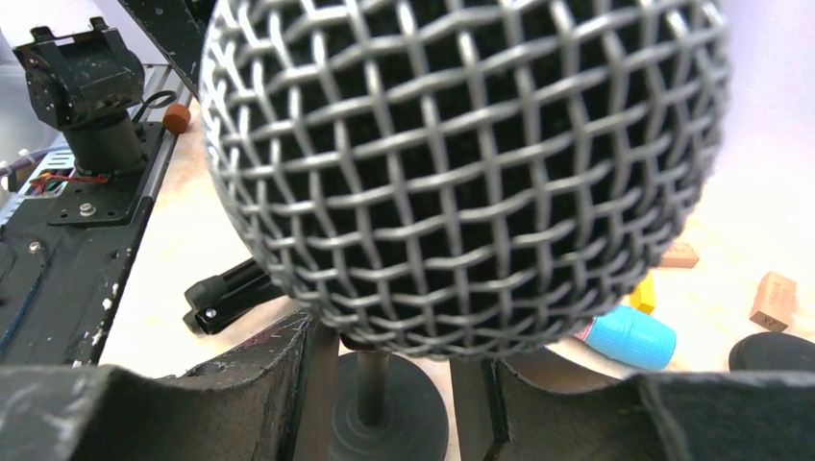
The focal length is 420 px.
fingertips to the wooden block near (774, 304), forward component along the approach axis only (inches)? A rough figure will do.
That'd be 5 in.

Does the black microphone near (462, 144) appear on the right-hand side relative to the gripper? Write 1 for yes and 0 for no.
1

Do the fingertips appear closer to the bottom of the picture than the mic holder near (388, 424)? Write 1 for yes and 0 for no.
0.

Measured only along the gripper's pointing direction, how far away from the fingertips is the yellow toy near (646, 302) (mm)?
Still 110 mm.

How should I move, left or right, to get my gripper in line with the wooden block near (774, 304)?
right

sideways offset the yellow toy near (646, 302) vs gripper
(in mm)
Looks like 218 mm right.

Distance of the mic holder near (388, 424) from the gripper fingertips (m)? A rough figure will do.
My estimate: 0.17 m.

